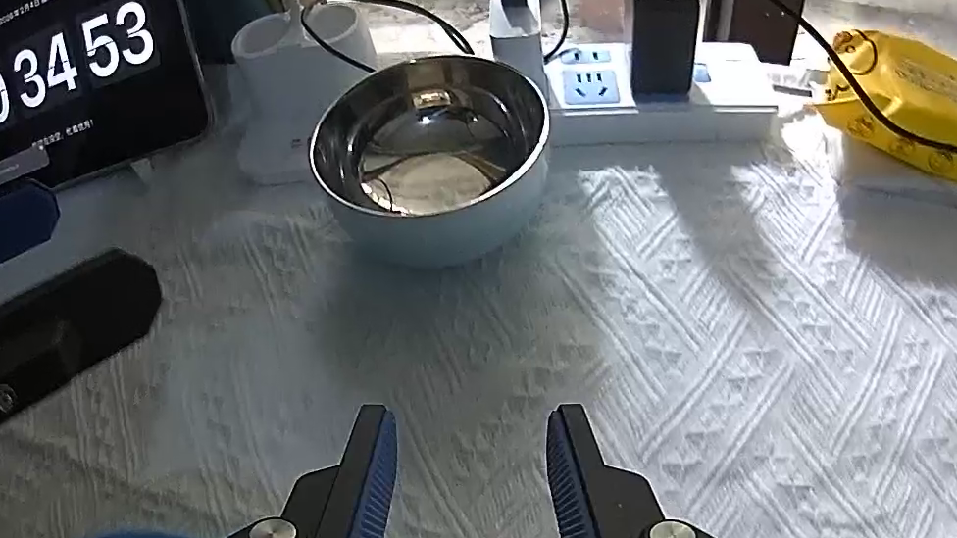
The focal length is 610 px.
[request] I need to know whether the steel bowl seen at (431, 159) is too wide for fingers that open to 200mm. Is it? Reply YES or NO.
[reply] NO
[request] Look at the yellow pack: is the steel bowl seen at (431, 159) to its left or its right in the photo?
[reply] left
